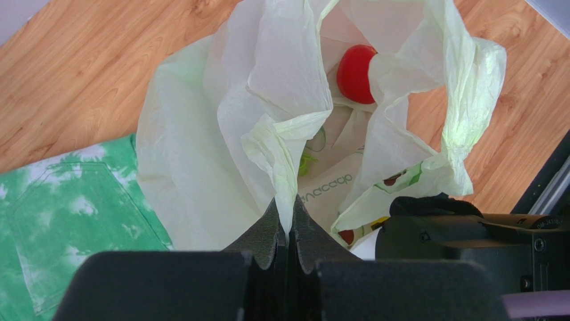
[INFO] the spot at 495,14 → the red round fruit at 356,72 length: 0.304 meters
[INFO] the red round fruit at 356,72 z distance from camera: 0.347 meters
[INFO] measured depth of the spot at 495,14: 0.459 meters
